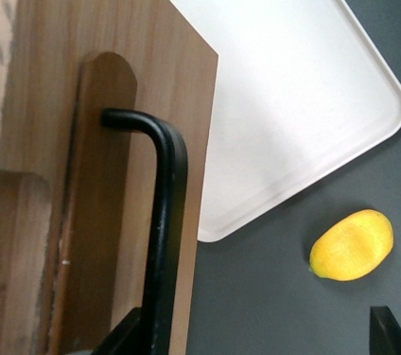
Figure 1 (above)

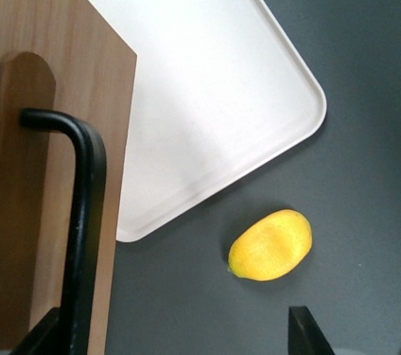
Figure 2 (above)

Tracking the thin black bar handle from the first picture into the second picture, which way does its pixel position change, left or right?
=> Left.
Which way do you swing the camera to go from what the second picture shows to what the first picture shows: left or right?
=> Left.
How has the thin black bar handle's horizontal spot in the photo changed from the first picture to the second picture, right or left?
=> Left.
